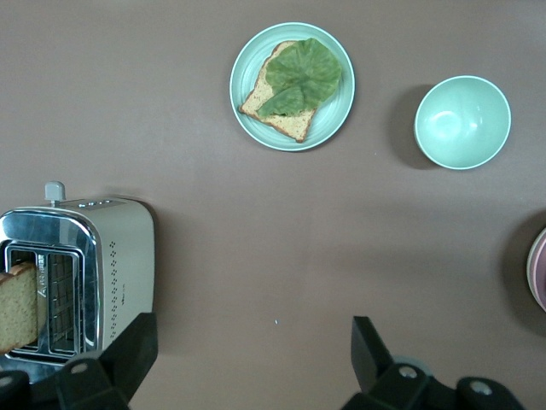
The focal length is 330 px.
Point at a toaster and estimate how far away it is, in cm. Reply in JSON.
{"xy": [85, 273], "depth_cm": 42.6}
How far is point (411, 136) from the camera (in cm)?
53.9
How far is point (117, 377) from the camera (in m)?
0.12
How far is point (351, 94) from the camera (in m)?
0.52
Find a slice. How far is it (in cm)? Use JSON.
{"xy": [18, 306], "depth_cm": 42.8}
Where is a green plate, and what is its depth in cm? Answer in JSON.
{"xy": [242, 94], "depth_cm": 54.3}
